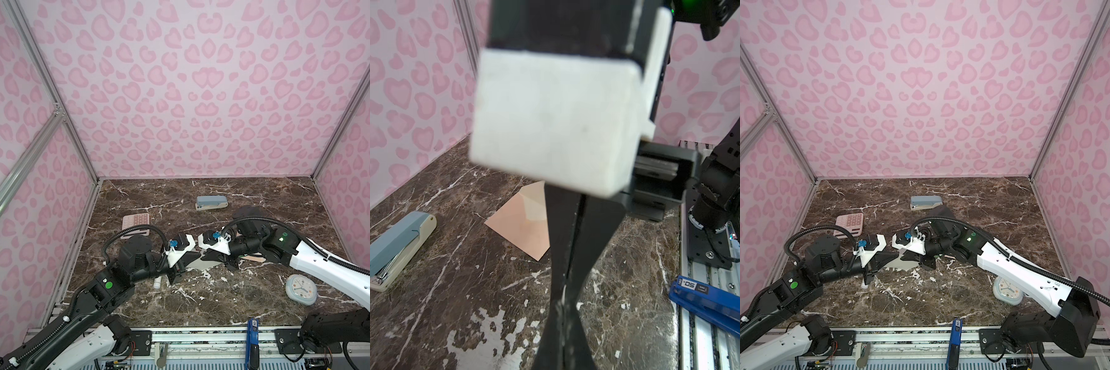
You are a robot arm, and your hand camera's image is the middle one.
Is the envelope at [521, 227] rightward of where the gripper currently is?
No
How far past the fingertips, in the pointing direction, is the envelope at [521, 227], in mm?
325 mm
